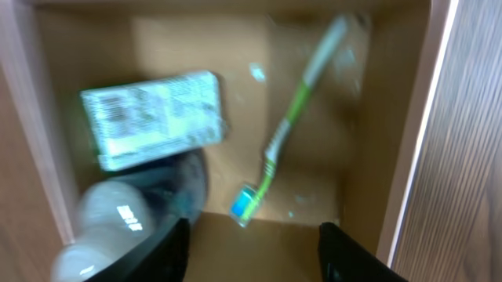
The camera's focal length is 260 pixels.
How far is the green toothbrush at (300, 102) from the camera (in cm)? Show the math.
Actual size ≈ 19.4 cm
Edges: (237, 221), (345, 19)
Size in pixels = sqrt((345 - 237)^2 + (221 - 19)^2) = 229 px
Depth = focal length * actual size / size in pixels = 260 * 19.4 / 229 = 22.0 cm
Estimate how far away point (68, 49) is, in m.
0.148
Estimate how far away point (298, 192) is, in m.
0.231
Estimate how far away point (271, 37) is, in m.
0.189
